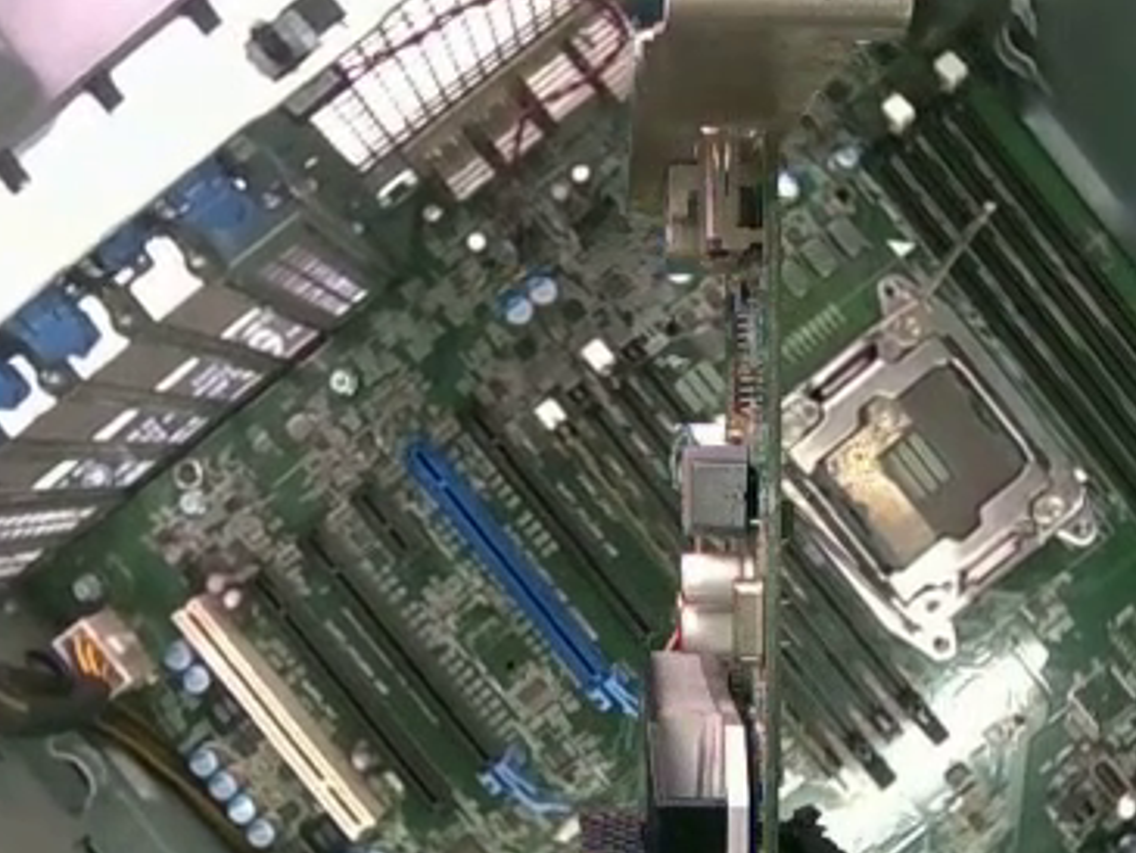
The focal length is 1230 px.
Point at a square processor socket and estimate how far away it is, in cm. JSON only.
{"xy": [932, 480], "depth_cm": 37.2}
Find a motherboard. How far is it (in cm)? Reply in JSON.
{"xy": [1069, 602], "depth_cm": 37.5}
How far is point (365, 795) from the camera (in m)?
0.366
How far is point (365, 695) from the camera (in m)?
0.370
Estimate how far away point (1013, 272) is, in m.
0.372
